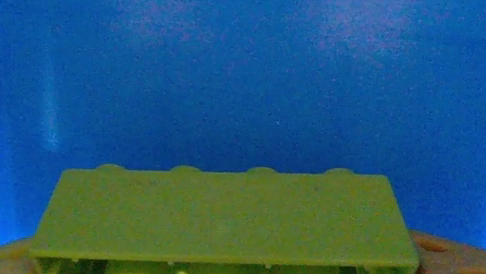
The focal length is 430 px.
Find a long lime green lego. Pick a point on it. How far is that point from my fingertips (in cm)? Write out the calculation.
Where the fingertips would meet: pixel (224, 252), depth ≈ 9.3 cm
Long lime green lego: pixel (262, 258), depth ≈ 6.8 cm
Ahead = object depth - fingertip depth = 6.8 - 9.3 = -2.5 cm
Right of the fingertips ≈ 0.6 cm
Down from the fingertips ≈ -0.9 cm
Total distance = √(ahead² + right² + down²) = √((-2.5)² + 0.6² + (-0.9)²) = 2.7 cm
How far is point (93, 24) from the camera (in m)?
0.10
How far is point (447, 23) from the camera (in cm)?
9.5
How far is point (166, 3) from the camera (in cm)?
10.0
